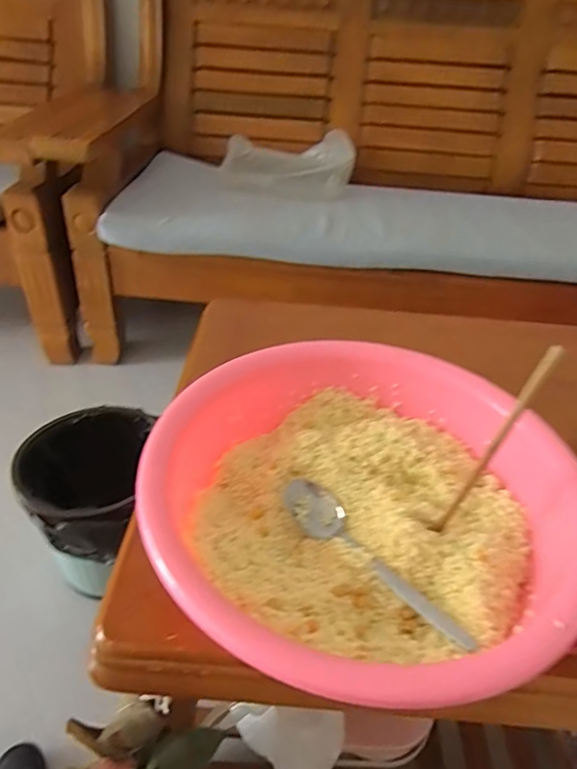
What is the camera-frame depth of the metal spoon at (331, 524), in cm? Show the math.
Edge pixels: (296, 479), (465, 651)
Physical span across the line of sight ≈ 19.6 cm
Span in the image = √((465 − 296)² + (651 − 479)²) = 241 px
Focal length ≈ 540 px
Depth = focal length × physical span ÷ span in the image = 540 × 19.6 ÷ 241 = 43.9 cm
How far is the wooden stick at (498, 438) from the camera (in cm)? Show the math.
Edge pixels: (560, 345), (435, 530)
Physical span across the line of sight ≈ 17.1 cm
Span in the image = √((560 − 435)² + (530 − 345)²) = 223 px
Depth = focal length × physical span ÷ span in the image = 540 × 17.1 ÷ 223 = 41.4 cm
